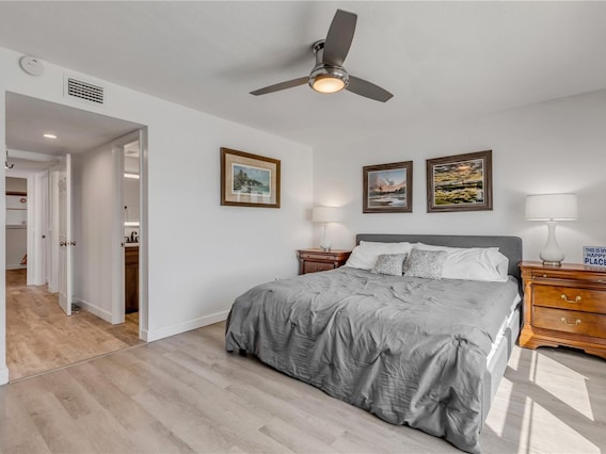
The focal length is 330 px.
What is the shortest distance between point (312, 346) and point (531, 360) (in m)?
1.98

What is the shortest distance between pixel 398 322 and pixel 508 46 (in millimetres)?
2126

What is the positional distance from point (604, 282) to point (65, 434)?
4.04 meters

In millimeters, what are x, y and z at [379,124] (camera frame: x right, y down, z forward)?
(996, -1335, 4191)

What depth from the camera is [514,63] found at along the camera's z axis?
255 centimetres

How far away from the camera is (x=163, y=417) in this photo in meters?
2.06

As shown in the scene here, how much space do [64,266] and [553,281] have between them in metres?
5.65

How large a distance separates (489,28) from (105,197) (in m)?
4.36

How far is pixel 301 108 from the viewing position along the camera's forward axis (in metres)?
3.62

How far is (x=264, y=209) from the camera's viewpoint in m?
4.60

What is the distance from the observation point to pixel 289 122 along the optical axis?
13.5 ft

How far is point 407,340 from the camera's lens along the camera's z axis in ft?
6.23

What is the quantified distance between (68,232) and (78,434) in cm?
305

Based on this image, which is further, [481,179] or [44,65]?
[481,179]

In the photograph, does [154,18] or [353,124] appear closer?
[154,18]

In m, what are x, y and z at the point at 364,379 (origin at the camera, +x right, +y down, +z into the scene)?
(0.39, 0.96, 2.04)

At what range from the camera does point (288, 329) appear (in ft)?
8.28

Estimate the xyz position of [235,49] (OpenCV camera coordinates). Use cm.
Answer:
(-50, -132, 245)

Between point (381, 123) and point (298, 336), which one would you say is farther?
point (381, 123)

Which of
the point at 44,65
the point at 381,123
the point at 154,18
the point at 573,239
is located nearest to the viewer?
the point at 154,18

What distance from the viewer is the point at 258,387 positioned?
2.38 meters

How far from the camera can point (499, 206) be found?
367 cm

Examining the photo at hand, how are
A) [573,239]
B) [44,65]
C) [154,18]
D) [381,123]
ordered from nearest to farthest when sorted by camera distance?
1. [154,18]
2. [44,65]
3. [573,239]
4. [381,123]
